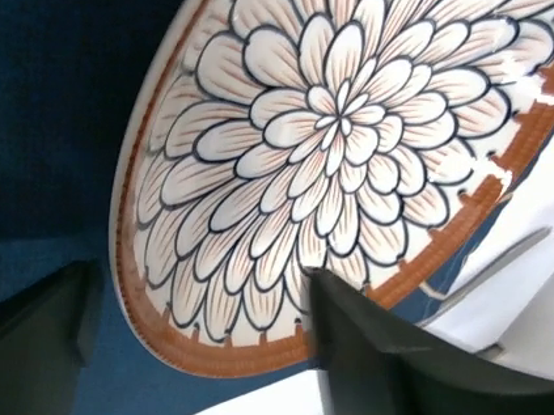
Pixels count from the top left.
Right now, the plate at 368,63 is 10 cm from the gripper tips.
